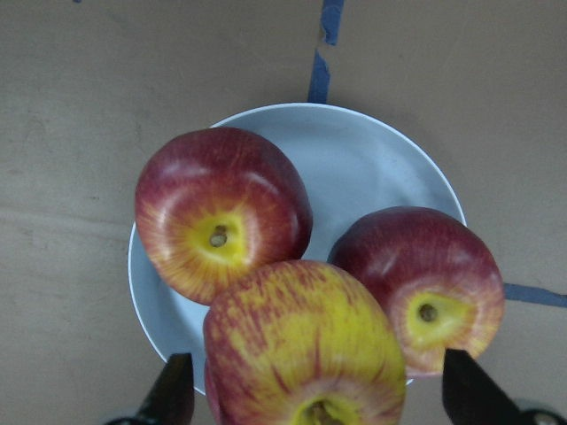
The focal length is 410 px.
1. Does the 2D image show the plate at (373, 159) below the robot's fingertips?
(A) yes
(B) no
B
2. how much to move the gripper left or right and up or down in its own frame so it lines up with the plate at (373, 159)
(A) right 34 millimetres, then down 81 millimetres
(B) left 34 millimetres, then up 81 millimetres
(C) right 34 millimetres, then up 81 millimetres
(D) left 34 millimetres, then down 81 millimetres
C
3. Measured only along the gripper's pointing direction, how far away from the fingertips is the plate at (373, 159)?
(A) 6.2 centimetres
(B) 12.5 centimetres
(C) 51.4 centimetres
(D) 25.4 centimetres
A
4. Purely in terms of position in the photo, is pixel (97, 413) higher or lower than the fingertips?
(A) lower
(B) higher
A
